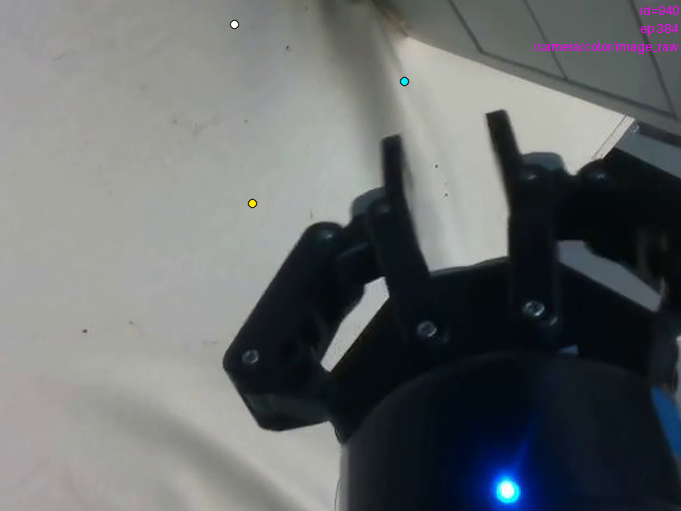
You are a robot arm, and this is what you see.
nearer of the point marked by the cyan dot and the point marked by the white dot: The point marked by the white dot
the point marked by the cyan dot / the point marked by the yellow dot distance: 16.1 cm
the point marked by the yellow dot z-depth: 56.9 cm
